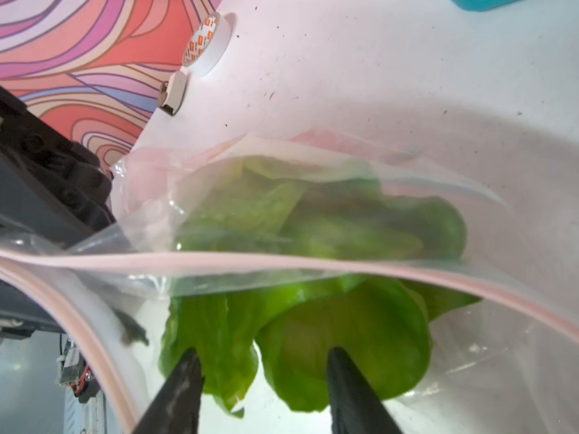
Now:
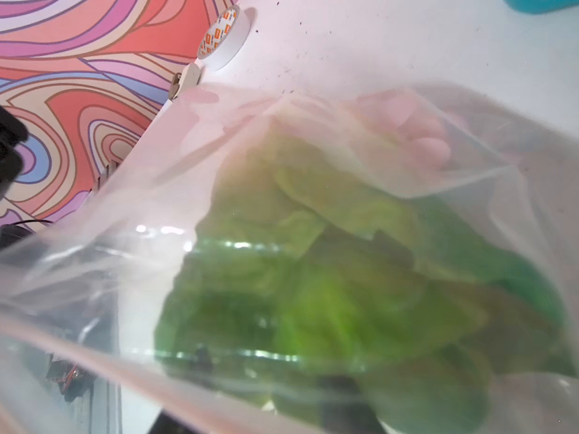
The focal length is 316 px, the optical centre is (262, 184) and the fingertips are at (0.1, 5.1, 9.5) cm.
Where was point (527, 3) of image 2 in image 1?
[471, 3]
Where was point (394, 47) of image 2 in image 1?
[362, 46]
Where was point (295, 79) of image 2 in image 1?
[275, 81]
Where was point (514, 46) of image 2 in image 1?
[463, 42]
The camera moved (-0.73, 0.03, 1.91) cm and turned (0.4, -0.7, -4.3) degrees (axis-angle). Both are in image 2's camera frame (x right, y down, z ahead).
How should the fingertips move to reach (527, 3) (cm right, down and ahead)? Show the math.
In image 1: (471, 3)
Lens distortion: small
Without the rotation = (471, 3) rotated by (-0.4, 0.7, 4.3) degrees = (489, 21)
Shift in x = 489 - 527 = -38 px
Pixels from centre = 489 - 262 = 227 px
Depth = (focal length * move right - pixels from centre * move ahead) / shift = (316 * (-0.73) - 227 * 1.91) / (-38) = (-230.68 - 433.57) / (-38) = -664.25 / (-38) = 17.5 cm
Right of the camera ≈ 14.8 cm
Down from the camera ≈ -9.4 cm
Offset = (right, down, depth) - fingertips = (14.8, -9.4, 17.5) - (0.1, 5.1, 9.5) = (14.7, -14.5, 8.0) cm
Between the fingers? no
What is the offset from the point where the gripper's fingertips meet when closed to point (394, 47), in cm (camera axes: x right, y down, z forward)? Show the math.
In image 1: (362, 46)
Lens distortion: small, but non-square pixels can throw off triangulation
Depth by eye ≈ 23.9 cm
Right of the camera ≈ 10.1 cm
Down from the camera ≈ -9.7 cm
Offset = (right, down, depth) - fingertips = (10.1, -9.7, 23.9) - (0.1, 5.1, 9.5) = (10.0, -14.8, 14.4) cm
Between the fingers? no
